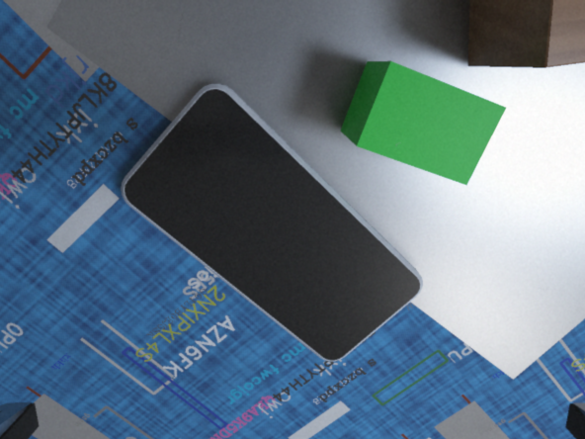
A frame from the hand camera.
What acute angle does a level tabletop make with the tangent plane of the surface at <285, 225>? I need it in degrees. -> 0
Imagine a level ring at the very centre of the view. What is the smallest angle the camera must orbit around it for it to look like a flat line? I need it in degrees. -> 70
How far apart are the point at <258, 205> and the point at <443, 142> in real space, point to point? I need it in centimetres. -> 8.4
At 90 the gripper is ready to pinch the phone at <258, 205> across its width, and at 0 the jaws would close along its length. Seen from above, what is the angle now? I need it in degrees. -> 45
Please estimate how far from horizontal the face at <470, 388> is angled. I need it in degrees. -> 0
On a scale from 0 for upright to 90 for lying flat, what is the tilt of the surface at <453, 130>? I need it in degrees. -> 90
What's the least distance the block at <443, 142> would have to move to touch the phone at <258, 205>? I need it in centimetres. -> 2.1
